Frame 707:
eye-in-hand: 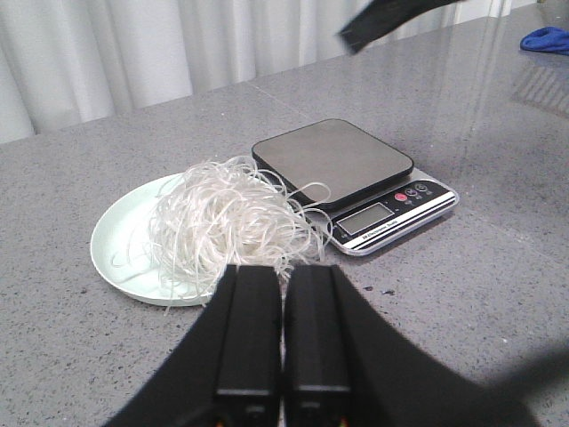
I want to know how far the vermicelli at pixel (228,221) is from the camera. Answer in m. Around 0.331 m.
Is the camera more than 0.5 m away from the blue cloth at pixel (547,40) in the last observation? Yep.
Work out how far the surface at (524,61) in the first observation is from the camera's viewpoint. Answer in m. Around 0.798 m.
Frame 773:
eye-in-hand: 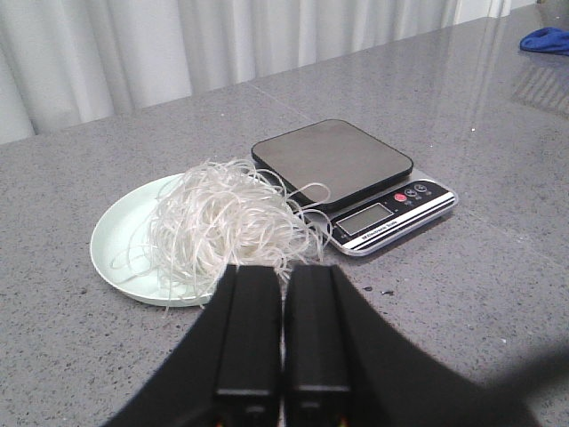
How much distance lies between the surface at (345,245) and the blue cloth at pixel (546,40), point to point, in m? Around 0.725 m.
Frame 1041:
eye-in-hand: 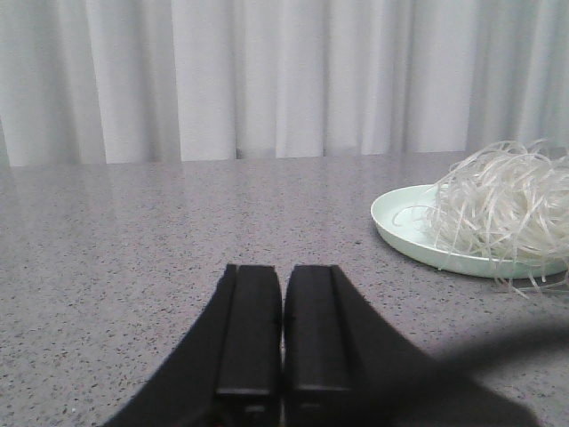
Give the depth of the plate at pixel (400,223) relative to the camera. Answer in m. Around 0.425 m.
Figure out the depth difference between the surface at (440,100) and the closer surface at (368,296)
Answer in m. Around 0.407 m.
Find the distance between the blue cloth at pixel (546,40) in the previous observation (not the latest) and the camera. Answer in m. Around 0.840 m.
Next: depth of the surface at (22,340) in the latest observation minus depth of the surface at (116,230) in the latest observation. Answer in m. Around -0.168 m.
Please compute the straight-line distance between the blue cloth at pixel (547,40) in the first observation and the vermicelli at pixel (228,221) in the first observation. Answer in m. Around 0.806 m.
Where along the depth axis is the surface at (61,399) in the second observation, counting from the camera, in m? Around 0.295 m.
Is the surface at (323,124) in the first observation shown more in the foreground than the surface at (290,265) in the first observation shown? Nope.
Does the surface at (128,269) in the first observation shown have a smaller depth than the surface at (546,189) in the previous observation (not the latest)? Yep.
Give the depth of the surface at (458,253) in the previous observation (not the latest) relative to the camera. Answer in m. Around 0.399 m.
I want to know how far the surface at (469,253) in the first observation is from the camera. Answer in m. Around 0.397 m.
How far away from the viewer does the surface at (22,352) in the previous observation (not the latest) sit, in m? Around 0.326 m.
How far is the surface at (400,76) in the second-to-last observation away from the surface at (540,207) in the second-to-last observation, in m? Around 0.384 m.
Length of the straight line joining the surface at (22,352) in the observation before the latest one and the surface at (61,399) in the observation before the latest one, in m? Around 0.058 m.
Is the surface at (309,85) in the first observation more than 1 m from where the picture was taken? Nope.
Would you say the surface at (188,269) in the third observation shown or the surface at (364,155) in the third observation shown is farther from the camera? The surface at (364,155) in the third observation shown.
